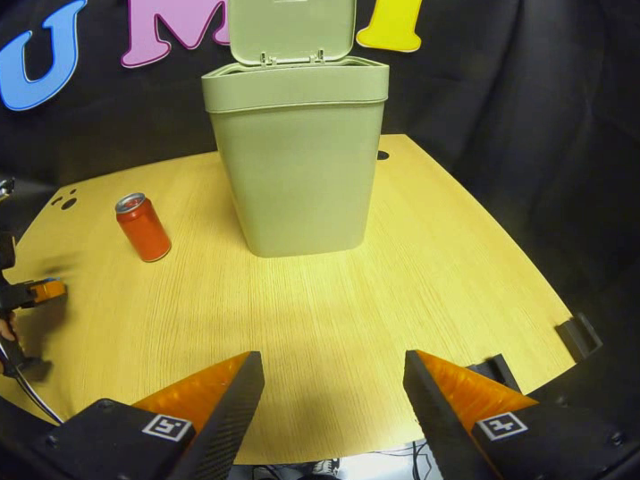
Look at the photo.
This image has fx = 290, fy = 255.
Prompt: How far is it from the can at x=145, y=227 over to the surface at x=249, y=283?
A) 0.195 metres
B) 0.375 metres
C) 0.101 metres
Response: A

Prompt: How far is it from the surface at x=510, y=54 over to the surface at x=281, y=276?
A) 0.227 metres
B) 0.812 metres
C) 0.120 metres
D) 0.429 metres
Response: B

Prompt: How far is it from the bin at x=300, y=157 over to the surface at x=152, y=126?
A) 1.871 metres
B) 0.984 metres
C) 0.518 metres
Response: C

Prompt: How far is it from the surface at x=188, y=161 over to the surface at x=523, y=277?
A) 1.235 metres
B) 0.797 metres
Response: B

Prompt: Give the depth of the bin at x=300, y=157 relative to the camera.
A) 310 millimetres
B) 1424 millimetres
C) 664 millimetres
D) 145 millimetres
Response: A

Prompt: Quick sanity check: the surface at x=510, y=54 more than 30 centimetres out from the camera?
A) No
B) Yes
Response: B

